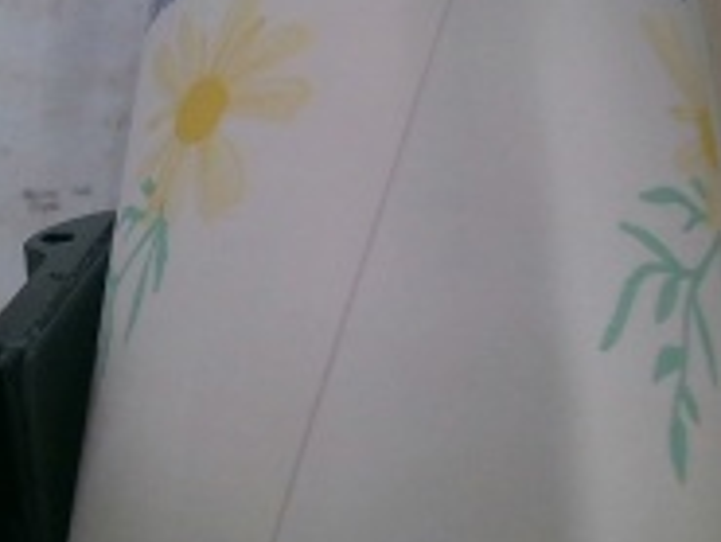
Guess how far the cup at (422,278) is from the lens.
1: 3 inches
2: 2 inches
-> 1: 3 inches
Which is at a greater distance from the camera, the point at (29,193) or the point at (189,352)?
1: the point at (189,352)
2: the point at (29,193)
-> 2: the point at (29,193)
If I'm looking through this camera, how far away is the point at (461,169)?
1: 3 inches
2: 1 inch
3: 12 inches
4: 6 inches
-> 1: 3 inches
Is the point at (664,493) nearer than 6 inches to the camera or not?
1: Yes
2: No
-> 1: Yes
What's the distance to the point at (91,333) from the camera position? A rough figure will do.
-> 3 inches
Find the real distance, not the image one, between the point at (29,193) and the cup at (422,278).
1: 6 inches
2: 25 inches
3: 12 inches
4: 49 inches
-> 1: 6 inches
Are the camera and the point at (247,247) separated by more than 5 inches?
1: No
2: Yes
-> 1: No
